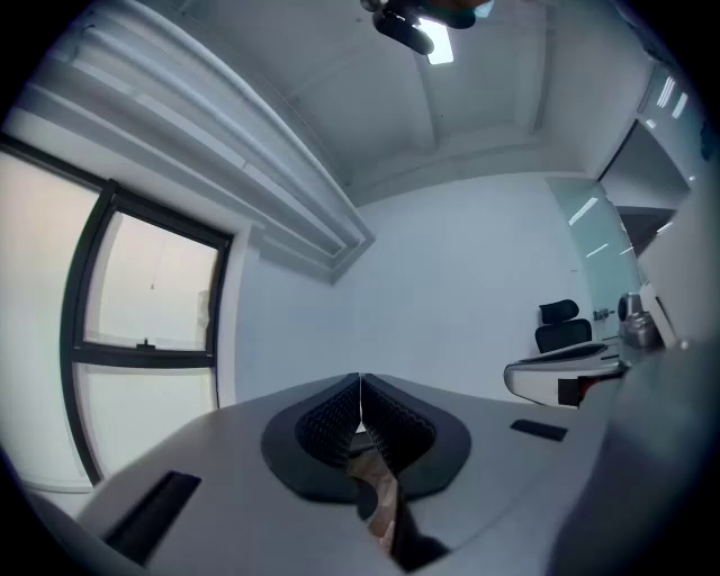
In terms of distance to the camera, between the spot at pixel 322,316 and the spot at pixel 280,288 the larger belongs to the spot at pixel 322,316.
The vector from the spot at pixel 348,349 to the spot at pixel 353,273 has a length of 76 centimetres.
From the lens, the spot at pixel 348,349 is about 157 centimetres away.
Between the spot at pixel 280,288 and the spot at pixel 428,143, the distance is 237 centimetres.
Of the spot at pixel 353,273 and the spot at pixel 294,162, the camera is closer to the spot at pixel 294,162.
